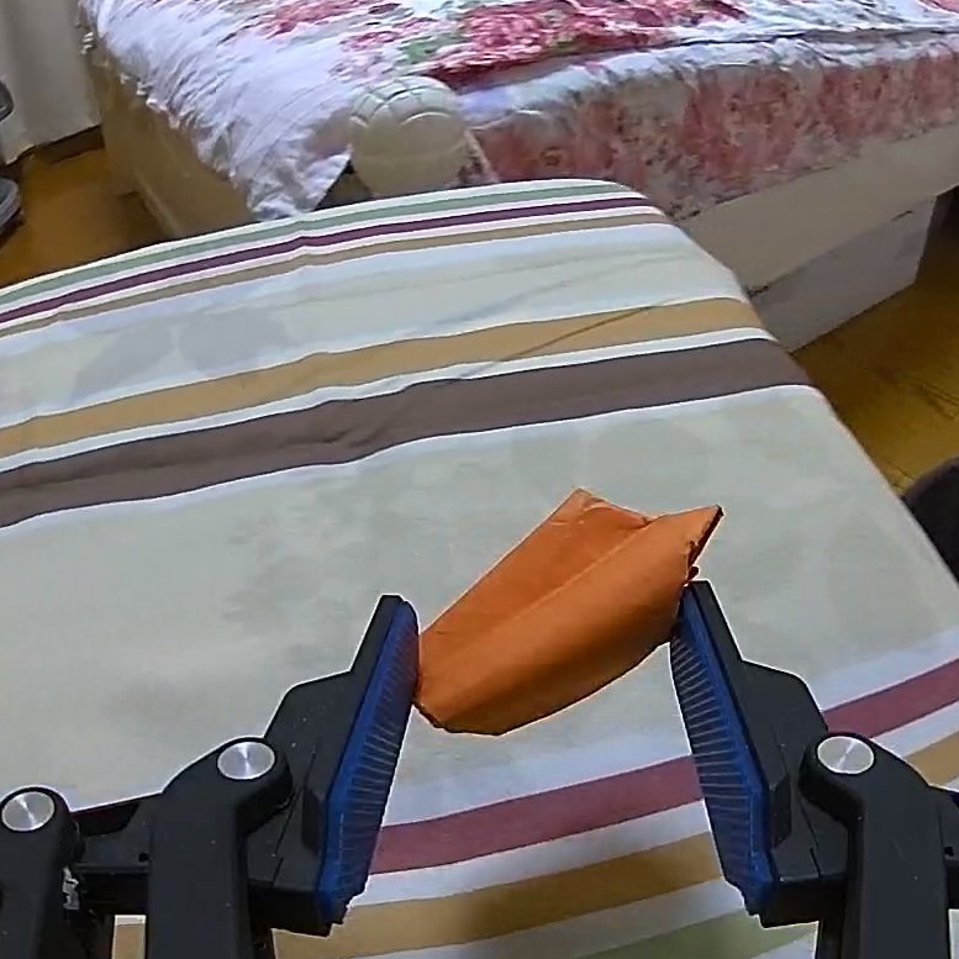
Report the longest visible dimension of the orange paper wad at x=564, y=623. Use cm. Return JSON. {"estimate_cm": 5.2}
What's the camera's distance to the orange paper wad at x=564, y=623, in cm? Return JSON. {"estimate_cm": 11.3}
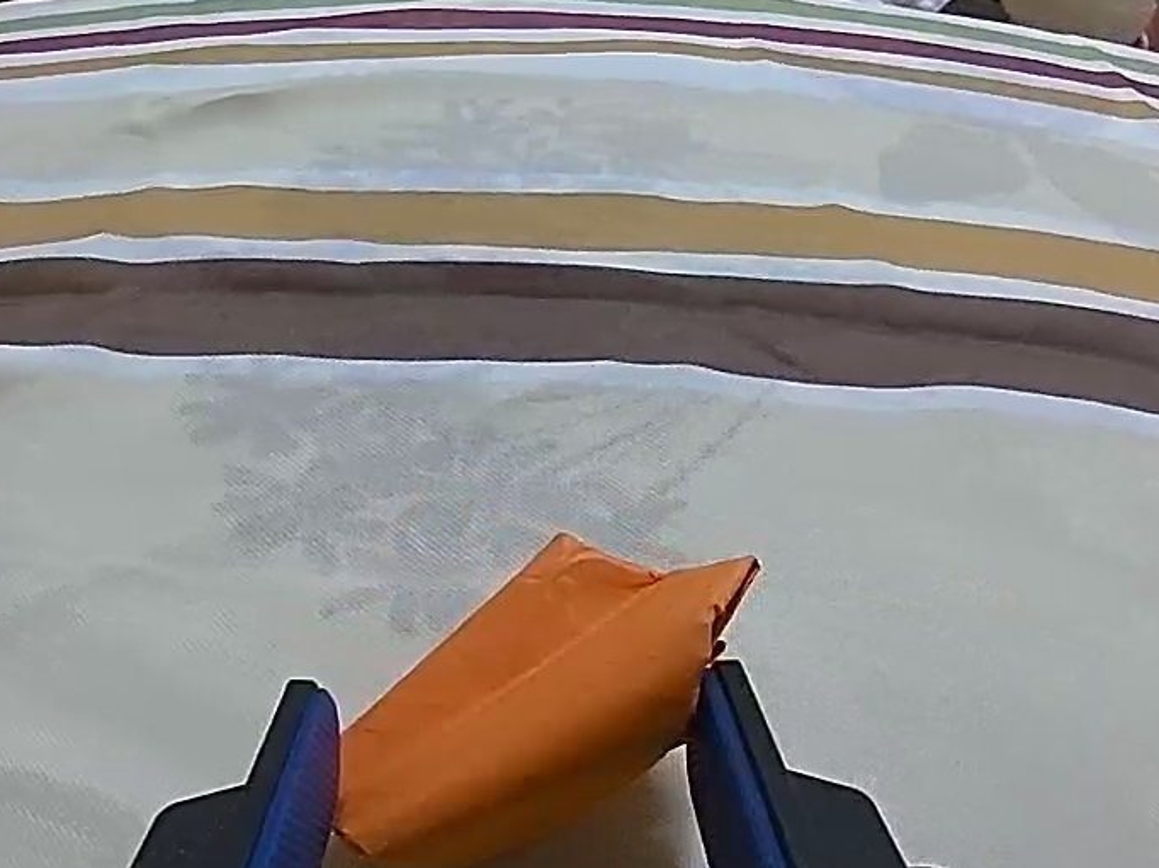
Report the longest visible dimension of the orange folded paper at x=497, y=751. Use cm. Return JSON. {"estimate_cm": 5.2}
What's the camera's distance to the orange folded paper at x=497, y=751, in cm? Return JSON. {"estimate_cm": 11.2}
